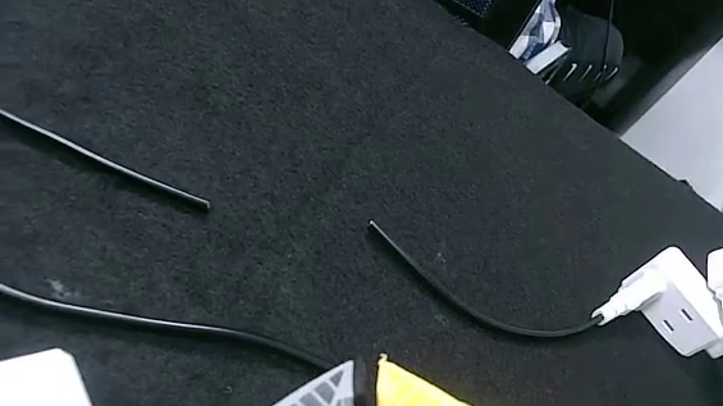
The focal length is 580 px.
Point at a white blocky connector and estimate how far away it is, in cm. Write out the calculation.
Position in the image: (667, 288)
Opposite edges: (631, 275), (697, 352)
Apparent span = √((697 - 631)² + (352 - 275)²) = 101 px
True span ≈ 4.9 cm
Depth = focal length × true span / apparent span = 580 × 4.9 / 101 = 28.1 cm
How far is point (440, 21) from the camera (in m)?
0.372
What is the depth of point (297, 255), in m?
0.217
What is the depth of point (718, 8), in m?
1.393
